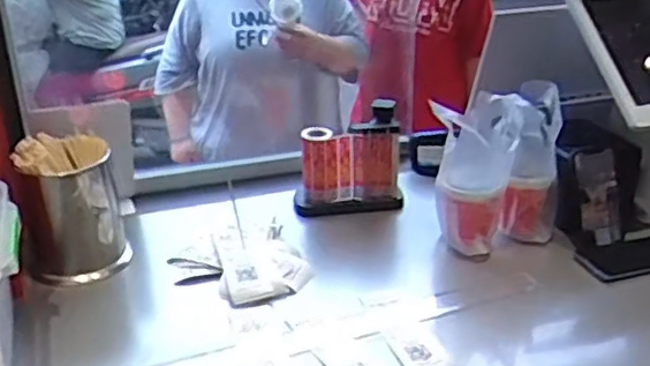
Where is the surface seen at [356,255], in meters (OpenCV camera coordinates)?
(0.050, 0.115, 1.142)

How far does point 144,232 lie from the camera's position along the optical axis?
3.686 ft

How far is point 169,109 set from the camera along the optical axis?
205.0cm

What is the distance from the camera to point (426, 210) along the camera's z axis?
115.6 centimetres

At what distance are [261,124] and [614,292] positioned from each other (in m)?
0.861

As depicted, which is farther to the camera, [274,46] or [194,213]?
[274,46]

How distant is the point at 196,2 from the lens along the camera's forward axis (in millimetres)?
2062

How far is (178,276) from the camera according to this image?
1.007 metres

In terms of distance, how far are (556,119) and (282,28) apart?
1.059 metres

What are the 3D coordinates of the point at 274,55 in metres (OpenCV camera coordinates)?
(-0.133, -0.337, 1.912)

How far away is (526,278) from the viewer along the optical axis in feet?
3.296

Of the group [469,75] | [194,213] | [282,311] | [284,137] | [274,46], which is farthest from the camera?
[469,75]

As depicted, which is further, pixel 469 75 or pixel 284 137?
pixel 469 75

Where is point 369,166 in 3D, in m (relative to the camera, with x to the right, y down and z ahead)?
(0.072, -0.026, 1.162)

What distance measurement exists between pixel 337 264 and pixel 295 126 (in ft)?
1.767

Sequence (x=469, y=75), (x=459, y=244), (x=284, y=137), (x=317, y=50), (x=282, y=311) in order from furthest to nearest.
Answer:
(x=469, y=75) > (x=317, y=50) > (x=284, y=137) > (x=459, y=244) > (x=282, y=311)

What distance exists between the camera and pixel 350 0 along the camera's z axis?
89.96 inches

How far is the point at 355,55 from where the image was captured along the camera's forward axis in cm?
215.6

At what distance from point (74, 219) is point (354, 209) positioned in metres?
0.440

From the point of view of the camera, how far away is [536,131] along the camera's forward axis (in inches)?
38.55

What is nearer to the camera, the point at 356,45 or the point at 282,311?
the point at 282,311

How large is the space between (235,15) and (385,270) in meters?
1.126

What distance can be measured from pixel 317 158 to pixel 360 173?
0.077 metres
